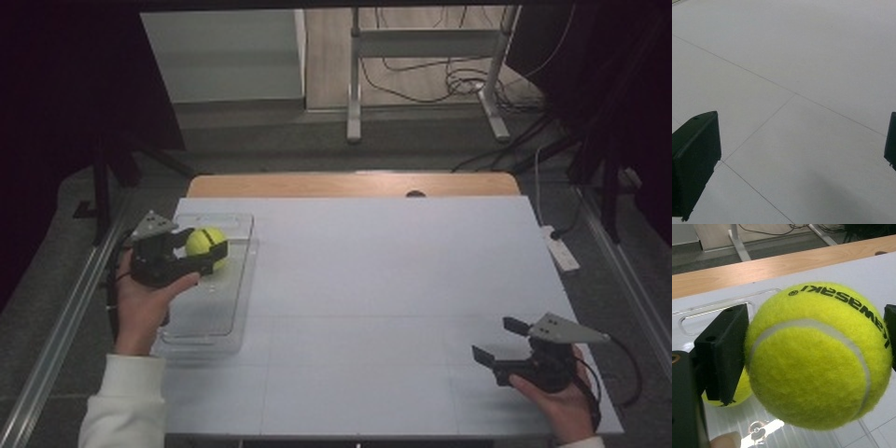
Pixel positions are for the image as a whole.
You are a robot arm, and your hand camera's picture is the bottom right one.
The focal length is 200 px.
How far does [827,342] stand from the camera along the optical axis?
0.229 feet

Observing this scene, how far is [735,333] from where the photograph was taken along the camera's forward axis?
0.296ft

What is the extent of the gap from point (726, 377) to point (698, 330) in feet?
0.813

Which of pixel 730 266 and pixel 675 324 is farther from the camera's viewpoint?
pixel 730 266

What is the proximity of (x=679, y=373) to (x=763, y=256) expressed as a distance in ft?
5.744

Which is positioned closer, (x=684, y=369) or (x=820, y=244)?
(x=684, y=369)

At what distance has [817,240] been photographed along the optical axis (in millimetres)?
1908

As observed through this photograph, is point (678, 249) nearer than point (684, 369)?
No

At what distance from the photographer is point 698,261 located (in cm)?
158.2

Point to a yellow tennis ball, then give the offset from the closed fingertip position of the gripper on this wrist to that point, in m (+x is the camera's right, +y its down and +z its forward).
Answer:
[820,359], offset (-0.002, 0.013, -0.036)

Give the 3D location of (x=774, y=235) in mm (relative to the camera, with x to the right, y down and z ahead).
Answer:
(-89, -945, 1918)

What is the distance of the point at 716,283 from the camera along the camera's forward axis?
0.410m

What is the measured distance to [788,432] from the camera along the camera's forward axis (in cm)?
21.8

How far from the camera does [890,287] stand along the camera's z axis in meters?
0.382

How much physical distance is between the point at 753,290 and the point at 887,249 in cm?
39.7

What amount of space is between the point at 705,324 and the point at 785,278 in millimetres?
172

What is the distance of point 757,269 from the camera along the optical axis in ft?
1.455

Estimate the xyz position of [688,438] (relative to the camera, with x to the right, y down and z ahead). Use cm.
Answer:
(-2.1, 2.3, 4.7)
